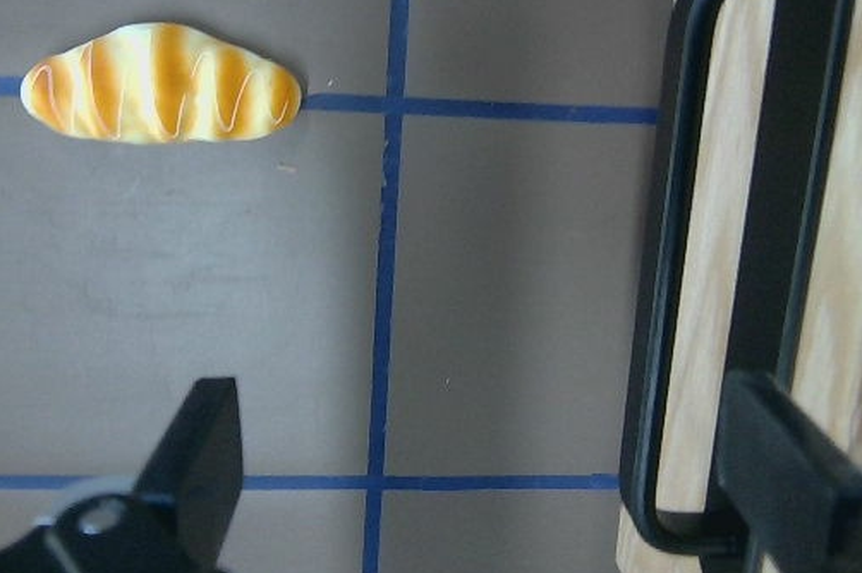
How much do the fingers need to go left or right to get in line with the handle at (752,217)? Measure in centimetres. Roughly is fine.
right: 8 centimetres
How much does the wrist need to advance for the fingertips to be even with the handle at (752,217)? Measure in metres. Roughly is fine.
0.09 metres
